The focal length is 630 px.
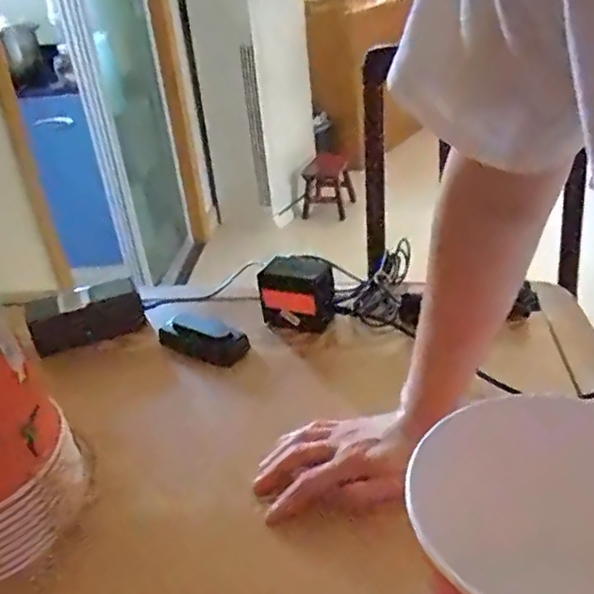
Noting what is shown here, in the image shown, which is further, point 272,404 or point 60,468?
point 272,404

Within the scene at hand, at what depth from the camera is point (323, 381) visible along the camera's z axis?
0.664 meters

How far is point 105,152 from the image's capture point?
2.260m

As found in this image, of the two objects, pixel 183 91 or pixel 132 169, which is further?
pixel 183 91

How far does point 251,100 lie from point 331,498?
245.5 cm

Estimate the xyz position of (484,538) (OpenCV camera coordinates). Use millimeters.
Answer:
(129, 166, 434)

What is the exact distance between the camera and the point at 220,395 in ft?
2.151

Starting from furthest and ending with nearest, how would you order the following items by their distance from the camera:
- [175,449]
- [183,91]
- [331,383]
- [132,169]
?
[183,91]
[132,169]
[331,383]
[175,449]

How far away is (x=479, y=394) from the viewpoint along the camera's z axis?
0.511 meters

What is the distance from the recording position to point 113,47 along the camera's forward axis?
7.110ft

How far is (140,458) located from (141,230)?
199.4 cm

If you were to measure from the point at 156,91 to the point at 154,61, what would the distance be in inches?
4.40

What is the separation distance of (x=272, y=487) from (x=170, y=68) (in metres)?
2.342

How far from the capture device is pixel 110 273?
8.181ft

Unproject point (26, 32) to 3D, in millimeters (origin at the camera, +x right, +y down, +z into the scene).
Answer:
(-996, -976, 2328)

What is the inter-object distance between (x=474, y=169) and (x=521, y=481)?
8.90 inches

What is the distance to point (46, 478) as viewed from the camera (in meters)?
0.483

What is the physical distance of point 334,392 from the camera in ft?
2.143

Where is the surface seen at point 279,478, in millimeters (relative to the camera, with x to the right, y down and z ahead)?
(-14, 148, 515)

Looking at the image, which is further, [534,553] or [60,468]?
[60,468]

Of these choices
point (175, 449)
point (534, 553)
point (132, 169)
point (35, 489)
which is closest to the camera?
point (534, 553)

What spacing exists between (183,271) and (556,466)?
2.385m

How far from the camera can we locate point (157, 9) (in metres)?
2.455
